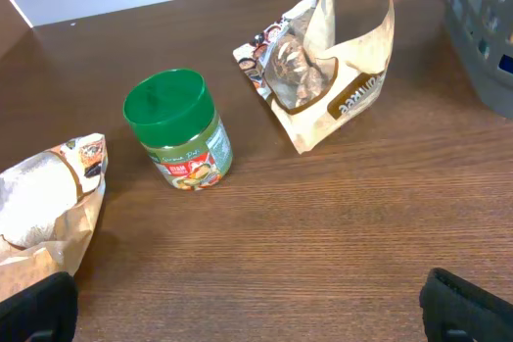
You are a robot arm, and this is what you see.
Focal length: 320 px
Q1. To put the green-lidded jar dead centre, is aiming the camera a bit more to the left the correct fix?
A1. yes

Q2. Which half of the photo would you search to find the green-lidded jar, right or left?
A2. left

